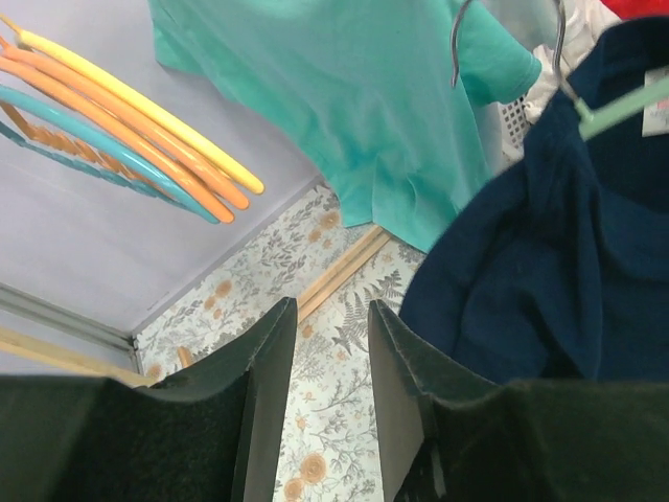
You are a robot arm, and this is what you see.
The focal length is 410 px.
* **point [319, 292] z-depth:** 700 mm.
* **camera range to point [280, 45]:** 453 mm.
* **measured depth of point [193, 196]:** 282 mm.
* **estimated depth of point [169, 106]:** 670 mm.
